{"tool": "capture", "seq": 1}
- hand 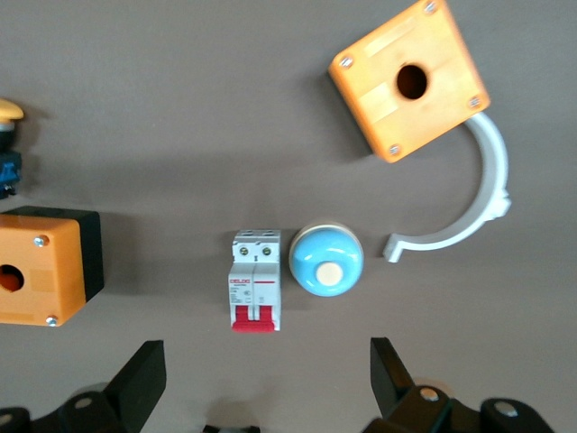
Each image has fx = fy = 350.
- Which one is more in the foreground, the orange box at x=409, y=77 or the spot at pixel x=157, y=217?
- the orange box at x=409, y=77
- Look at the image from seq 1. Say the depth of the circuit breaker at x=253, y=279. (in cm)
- 25.3 cm
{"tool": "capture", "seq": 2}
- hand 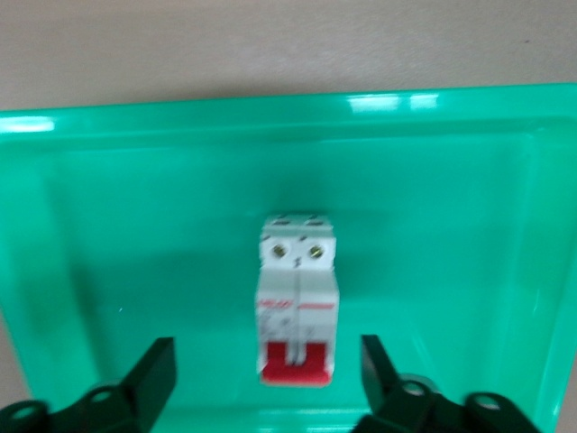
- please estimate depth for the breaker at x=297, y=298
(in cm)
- 15.2 cm
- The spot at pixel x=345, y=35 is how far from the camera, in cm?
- 17.5 cm
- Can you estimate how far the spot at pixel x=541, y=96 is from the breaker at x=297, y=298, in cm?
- 13.9 cm
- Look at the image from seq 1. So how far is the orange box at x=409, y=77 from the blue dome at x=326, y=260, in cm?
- 14.2 cm
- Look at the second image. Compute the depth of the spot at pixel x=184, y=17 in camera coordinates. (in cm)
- 17.4 cm
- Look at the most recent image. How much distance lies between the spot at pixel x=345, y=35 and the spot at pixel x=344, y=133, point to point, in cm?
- 4.8 cm
